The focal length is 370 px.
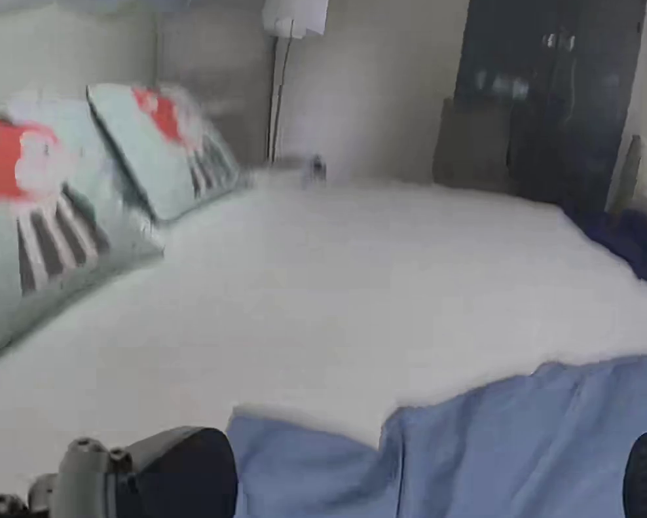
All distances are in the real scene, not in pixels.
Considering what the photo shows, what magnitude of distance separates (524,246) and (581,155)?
2.340m

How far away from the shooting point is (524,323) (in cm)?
50.0

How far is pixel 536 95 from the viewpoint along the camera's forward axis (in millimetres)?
2284

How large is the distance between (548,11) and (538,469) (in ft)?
9.879

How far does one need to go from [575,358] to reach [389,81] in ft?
8.201

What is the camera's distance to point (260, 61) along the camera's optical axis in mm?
2366

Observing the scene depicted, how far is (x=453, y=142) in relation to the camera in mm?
1730

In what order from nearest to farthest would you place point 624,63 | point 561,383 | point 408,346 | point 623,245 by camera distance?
point 561,383
point 408,346
point 623,245
point 624,63

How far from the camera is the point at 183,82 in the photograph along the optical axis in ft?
5.327

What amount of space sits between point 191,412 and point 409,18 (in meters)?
2.765

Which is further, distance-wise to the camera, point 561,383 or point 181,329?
point 181,329

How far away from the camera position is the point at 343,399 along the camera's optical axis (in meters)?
0.385

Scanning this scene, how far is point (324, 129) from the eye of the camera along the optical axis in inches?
104.99

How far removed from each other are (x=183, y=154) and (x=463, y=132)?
4.530 feet

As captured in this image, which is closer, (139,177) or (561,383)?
(561,383)

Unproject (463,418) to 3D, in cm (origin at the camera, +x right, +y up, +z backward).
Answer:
(13.7, -16.7, -34.3)

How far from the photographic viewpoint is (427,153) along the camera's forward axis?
2.605 meters

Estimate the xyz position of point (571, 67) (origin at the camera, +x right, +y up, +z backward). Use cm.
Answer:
(175.6, 149.3, -211.8)

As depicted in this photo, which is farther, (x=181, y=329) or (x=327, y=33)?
(x=327, y=33)

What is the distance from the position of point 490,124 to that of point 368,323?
1.597m

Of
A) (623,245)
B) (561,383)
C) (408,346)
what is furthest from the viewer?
(623,245)

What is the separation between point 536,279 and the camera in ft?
2.082

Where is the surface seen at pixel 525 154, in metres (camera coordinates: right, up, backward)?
(1.505, 0.829, -2.481)
